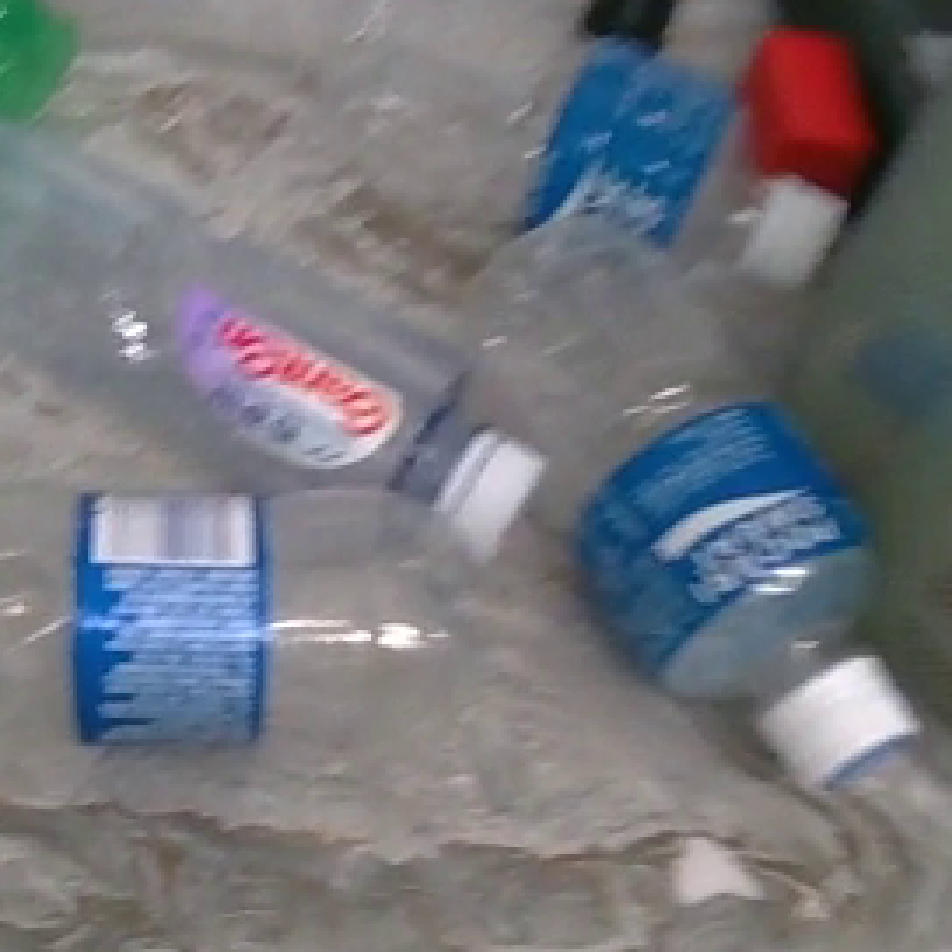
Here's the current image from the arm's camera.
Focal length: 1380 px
Query: Should a gripper that must stay clear of the small blue bottle seen at column 635, row 138 avoid moving right from the white cap seen at column 838, row 722, as seen by the camera?
Result: No
Query: If the arms must not cross, with one working from the image's left and the other from its right, which object goes to the right arm, the white cap seen at column 838, row 722 or the small blue bottle seen at column 635, row 138?
Result: The white cap
Query: If a scanner read this picture from top to bottom, which of the white cap seen at column 838, row 722 or the small blue bottle seen at column 635, row 138 would get scanned first?
Result: The small blue bottle
